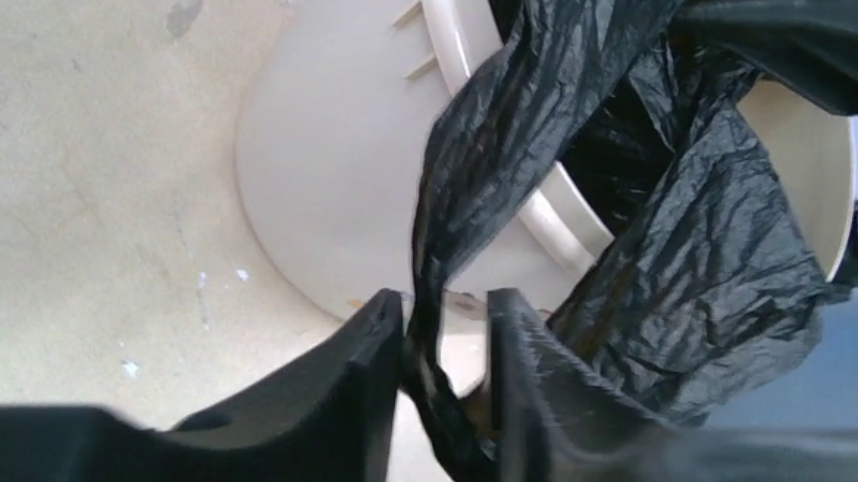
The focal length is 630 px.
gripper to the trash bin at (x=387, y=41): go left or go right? Left.
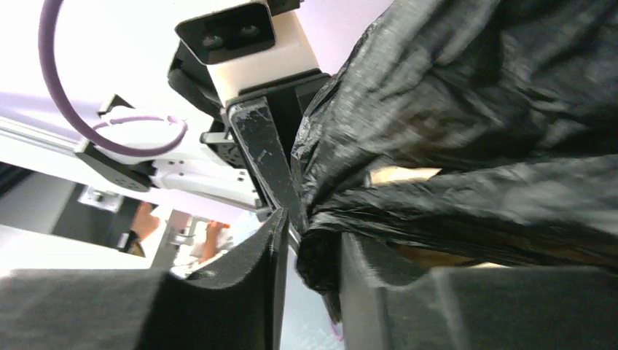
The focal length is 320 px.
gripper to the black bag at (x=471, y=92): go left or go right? Right.
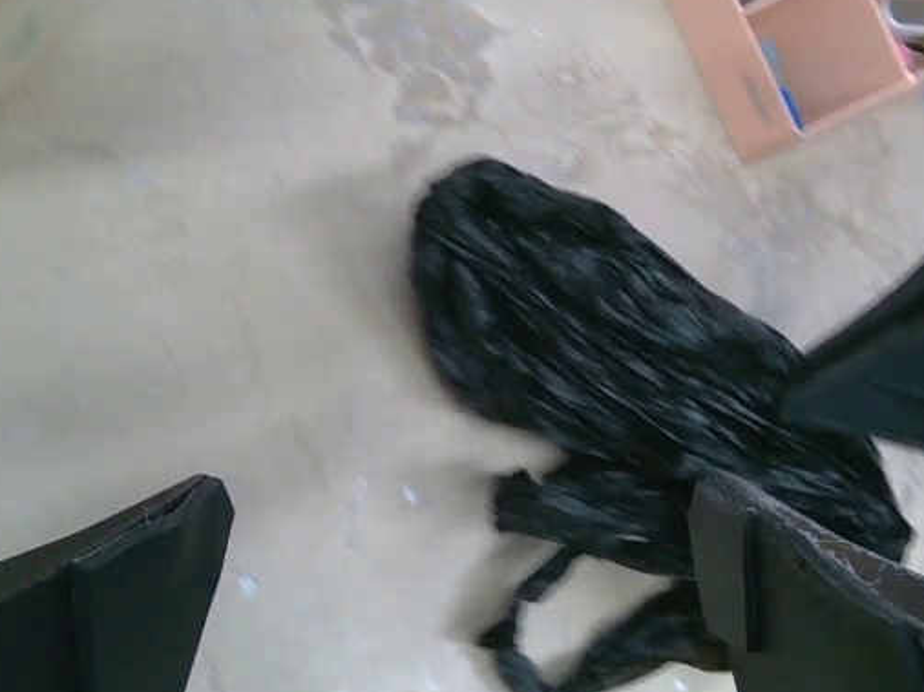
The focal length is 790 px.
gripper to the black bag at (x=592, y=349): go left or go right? Right.
